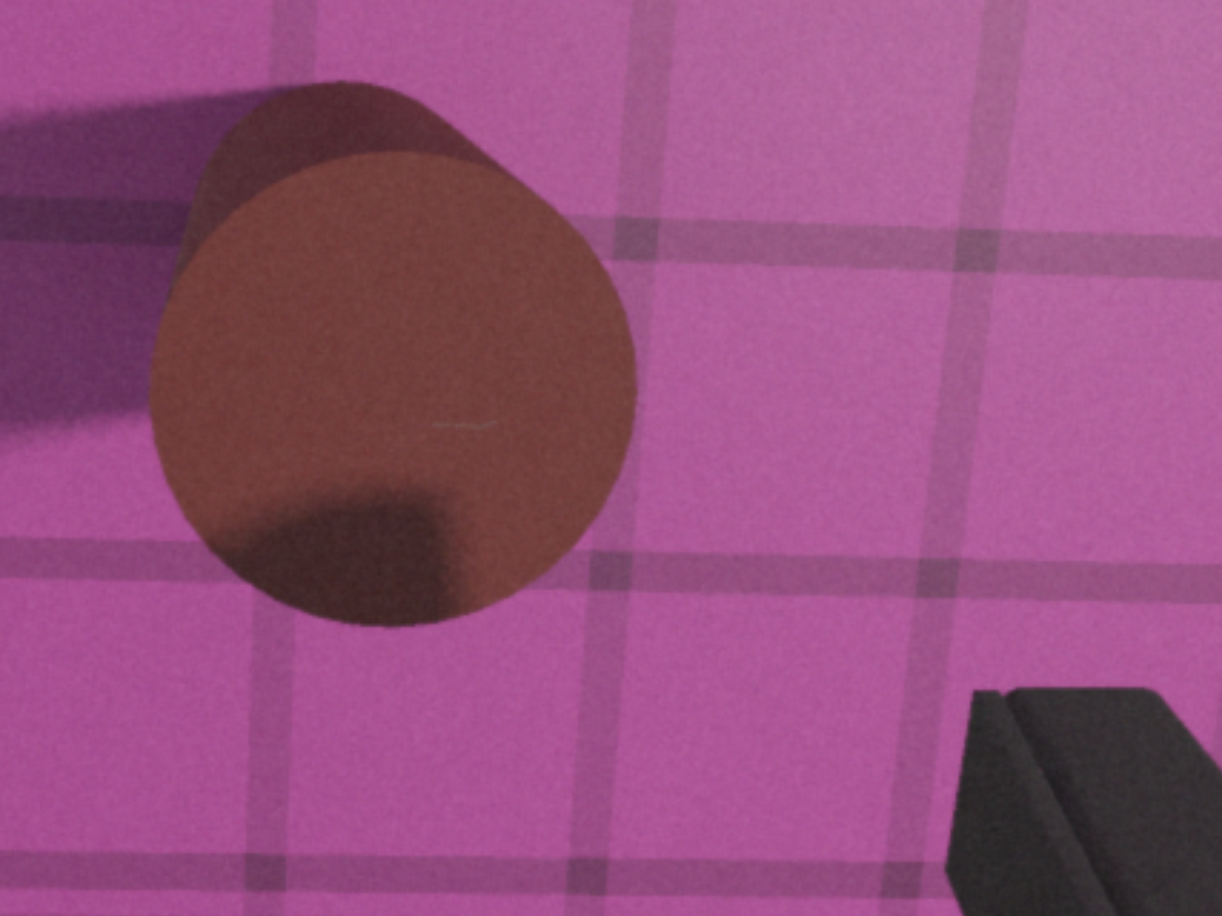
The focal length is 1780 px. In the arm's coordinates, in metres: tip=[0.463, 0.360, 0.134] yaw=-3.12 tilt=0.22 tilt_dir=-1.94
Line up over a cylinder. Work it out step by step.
Cylinder: pixel (384, 364)
Spot straight below the gripper: (225, 513)
Offset right in the picture: about 0.012 m
Offset up in the picture: about 0.012 m
Picture right, in the arm's axes = (cos(yaw), sin(yaw)) = (cos(-3.12), sin(-3.12)) = (-1.000, -0.022)
Picture up, in the arm's axes = (-sin(yaw), cos(yaw)) = (0.022, -1.000)
Move = offset right * picture right + offset up * picture up = 0.012 * (-1.000, -0.022) + 0.012 * (0.022, -1.000) = (-0.012, -0.012) m
Goal = tip + move = (0.463, 0.360) + (-0.012, -0.012) = (0.451, 0.348) m
Length of the move = sqrt((-0.012)^2 + (-0.012)^2) = 0.017 m
Already lined up (within 0.02 m)? 0.017 < 0.02, so yes
